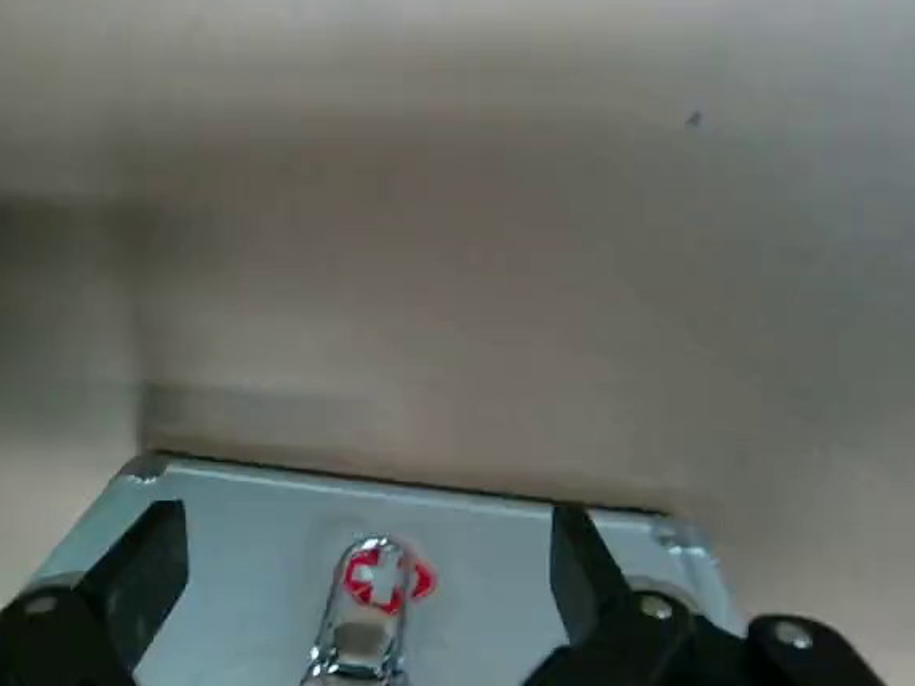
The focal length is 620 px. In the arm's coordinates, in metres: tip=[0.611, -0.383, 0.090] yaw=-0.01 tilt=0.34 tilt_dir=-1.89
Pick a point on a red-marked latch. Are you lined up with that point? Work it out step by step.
Red-marked latch: pixel (373, 582)
Where the gripper would land: (413, 339)
Gap right in the image ≈ -0.006 m
Gap up in the image ≈ -0.060 m
Image right, in the arm's axes = (cos(yaw), sin(yaw)) = (cos(-0.01), sin(-0.01)) = (1.000, -0.010)
Image up, in the arm's axes = (-sin(yaw), cos(yaw)) = (0.010, 1.000)
Move = gap right × image right + gap up × image up = -0.006 × (1.000, -0.010) + (-0.060) × (0.010, 1.000) = (-0.007, -0.060) m
Target = tip + move = (0.611, -0.383) + (-0.007, -0.060) = (0.604, -0.443) m
Length of the move = √((-0.007)² + (-0.060)²) = 0.060 m
Lined up (within 0.02 m)? 0.060 ≥ 0.02, so no
